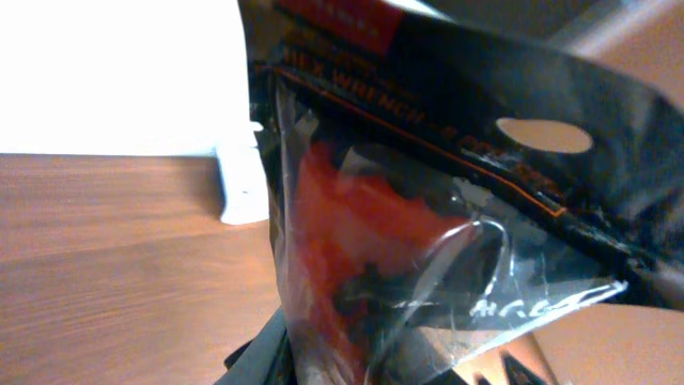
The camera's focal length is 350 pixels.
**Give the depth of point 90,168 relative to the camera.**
0.508 m

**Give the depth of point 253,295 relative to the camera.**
0.567 m

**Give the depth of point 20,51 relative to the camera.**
0.348 m

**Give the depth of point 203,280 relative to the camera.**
0.531 m

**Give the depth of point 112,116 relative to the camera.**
0.471 m

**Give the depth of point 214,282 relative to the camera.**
0.538 m

